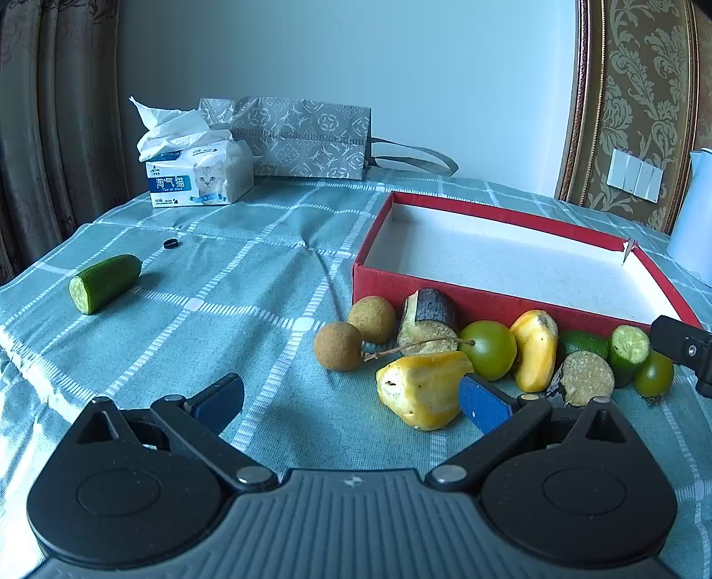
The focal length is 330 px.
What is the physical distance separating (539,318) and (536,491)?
14.0 centimetres

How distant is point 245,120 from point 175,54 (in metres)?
0.559

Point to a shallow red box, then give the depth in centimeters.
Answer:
(463,295), 19.6 centimeters

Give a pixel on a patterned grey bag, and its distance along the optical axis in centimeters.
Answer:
(302,138), 47.1 centimeters

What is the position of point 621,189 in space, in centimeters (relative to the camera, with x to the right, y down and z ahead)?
(62.5, -25.1, 55.6)

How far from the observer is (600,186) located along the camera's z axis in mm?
578

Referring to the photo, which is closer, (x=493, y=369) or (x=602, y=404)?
(x=602, y=404)

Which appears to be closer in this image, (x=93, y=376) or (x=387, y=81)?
(x=93, y=376)

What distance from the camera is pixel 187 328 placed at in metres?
0.204

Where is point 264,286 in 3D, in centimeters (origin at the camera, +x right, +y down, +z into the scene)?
(-6.5, -0.8, 24.3)

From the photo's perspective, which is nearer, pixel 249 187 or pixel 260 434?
pixel 260 434

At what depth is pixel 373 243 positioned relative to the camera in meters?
0.272

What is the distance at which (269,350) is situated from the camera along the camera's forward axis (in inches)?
7.61

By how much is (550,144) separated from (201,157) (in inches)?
28.45

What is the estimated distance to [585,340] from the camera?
170 mm

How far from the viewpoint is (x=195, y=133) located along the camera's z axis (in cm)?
36.7

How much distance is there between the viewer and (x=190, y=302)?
0.747 ft

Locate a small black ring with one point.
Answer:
(170, 242)

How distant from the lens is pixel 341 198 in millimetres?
424

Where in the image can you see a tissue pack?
[198,176]

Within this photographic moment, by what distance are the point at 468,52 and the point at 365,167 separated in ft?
1.345
